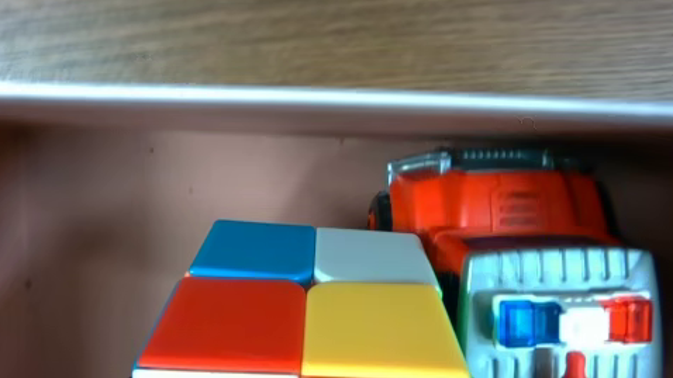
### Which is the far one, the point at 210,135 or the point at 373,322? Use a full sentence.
Of the point at 210,135 and the point at 373,322, the one with the larger depth is the point at 210,135.

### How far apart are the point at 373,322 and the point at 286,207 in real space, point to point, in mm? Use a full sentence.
The point at 373,322 and the point at 286,207 are 86 millimetres apart.

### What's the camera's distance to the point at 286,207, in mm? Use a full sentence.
The depth at the point at 286,207 is 159 millimetres.

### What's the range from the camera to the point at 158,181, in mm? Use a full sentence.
Looking through the camera, the point at 158,181 is about 158 millimetres away.

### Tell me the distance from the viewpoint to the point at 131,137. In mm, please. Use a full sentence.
The point at 131,137 sits 156 millimetres from the camera.

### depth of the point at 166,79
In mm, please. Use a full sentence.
In camera coordinates, the point at 166,79 has a depth of 153 millimetres.

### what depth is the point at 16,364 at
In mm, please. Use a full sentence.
The point at 16,364 lies at roughly 159 millimetres from the camera.

